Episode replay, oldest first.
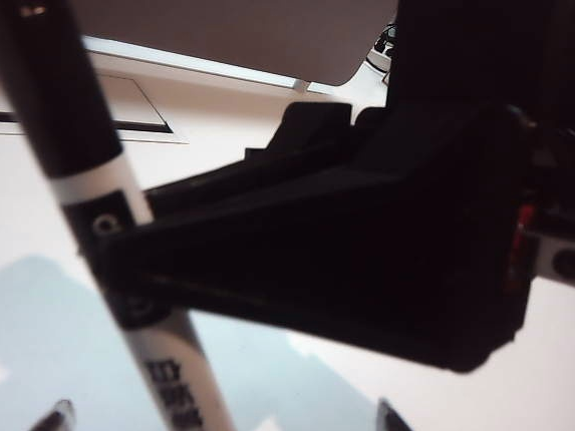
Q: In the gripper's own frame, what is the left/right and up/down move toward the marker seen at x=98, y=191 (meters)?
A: left by 0.019 m; up by 0.049 m
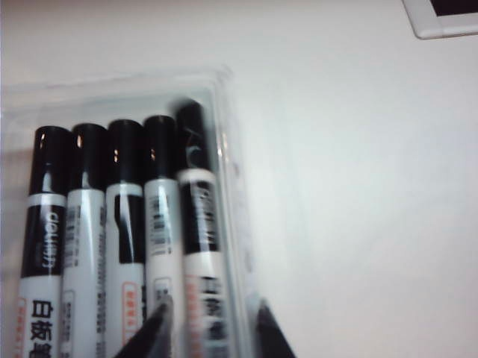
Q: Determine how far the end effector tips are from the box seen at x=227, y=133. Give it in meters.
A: 0.093 m
